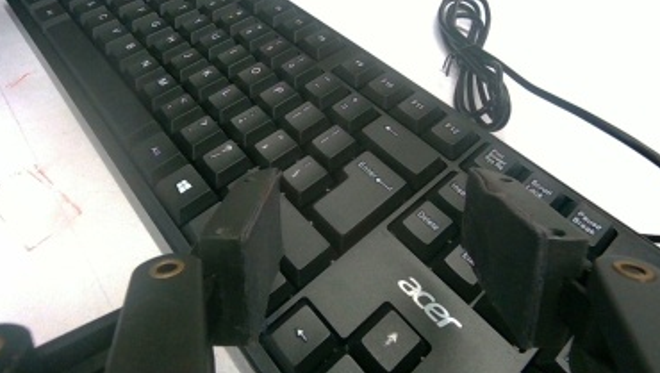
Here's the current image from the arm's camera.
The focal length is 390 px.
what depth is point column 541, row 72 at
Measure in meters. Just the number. 0.222
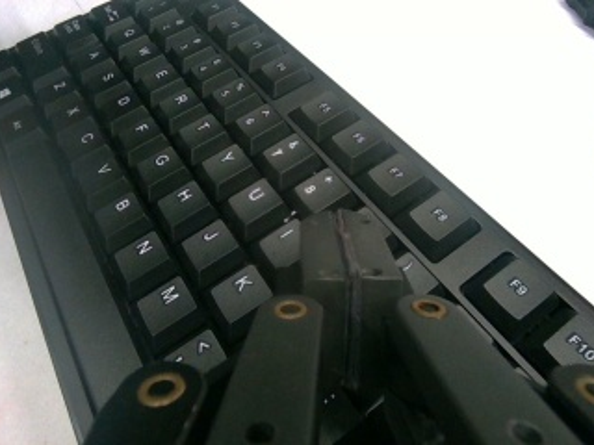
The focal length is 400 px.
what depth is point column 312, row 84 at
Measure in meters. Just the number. 0.156
